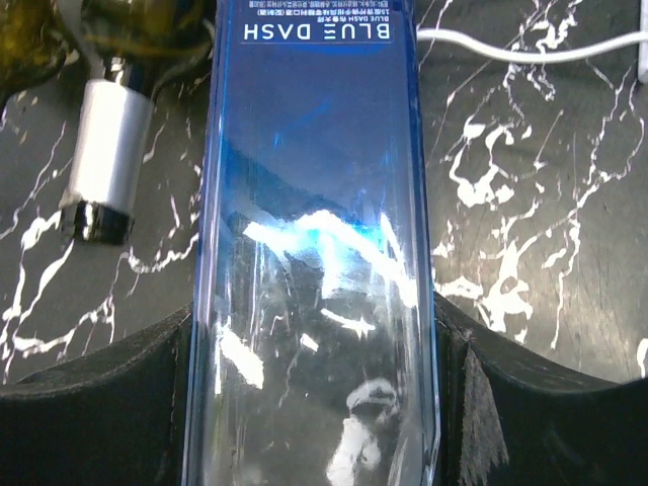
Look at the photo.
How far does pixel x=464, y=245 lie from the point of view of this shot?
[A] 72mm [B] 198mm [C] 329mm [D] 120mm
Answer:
[B] 198mm
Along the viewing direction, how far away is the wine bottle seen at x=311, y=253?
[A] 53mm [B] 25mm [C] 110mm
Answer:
[C] 110mm
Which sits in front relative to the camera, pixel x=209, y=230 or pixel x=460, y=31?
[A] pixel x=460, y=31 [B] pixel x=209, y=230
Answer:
[B] pixel x=209, y=230
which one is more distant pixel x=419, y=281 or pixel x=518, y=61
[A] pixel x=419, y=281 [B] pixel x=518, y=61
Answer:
[B] pixel x=518, y=61
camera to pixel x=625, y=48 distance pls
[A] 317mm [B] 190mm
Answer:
[B] 190mm
